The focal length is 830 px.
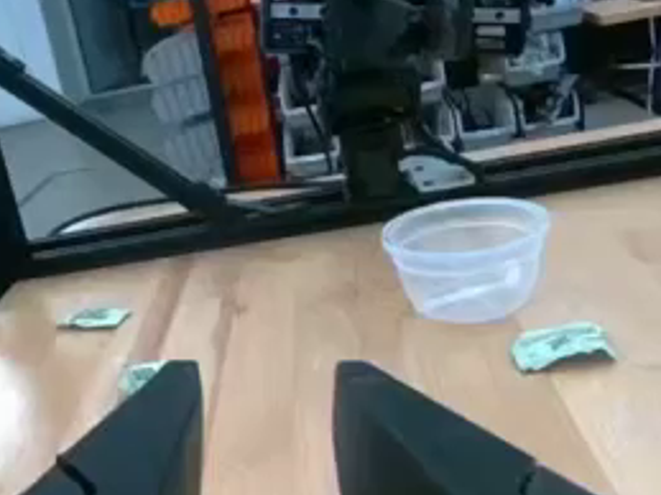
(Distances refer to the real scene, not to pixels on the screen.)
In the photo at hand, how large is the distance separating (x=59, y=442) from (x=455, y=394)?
229 mm

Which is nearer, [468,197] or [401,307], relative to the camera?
[401,307]

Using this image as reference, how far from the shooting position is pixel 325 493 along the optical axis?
39.8 cm

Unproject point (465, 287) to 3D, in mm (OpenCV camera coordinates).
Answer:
(81, 25, 539)

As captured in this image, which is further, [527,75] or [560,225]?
[527,75]

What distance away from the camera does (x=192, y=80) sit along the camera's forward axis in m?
2.63

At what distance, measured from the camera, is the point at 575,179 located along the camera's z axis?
75.7cm

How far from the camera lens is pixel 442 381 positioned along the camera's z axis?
48.2 cm

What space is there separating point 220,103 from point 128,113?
2497 mm

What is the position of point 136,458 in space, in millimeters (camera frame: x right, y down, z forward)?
(-18, 19, 74)

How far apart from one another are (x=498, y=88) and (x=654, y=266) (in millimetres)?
1848

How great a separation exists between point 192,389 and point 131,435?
0.051ft

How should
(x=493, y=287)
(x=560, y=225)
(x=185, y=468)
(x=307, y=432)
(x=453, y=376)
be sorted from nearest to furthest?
(x=185, y=468), (x=307, y=432), (x=453, y=376), (x=493, y=287), (x=560, y=225)

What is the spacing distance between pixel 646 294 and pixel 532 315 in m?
0.07

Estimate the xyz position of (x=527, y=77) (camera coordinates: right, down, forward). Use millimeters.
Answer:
(499, -444, 2280)

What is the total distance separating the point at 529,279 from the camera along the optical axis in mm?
549

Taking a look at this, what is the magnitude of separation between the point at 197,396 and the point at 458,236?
502mm

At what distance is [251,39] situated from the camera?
2534 mm

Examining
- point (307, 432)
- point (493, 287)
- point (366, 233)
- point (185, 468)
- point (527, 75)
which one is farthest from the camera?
point (527, 75)

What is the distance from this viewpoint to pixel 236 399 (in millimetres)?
492

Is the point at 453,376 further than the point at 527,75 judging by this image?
No

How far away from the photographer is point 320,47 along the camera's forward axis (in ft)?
1.99

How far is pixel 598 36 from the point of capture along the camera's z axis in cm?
246.8
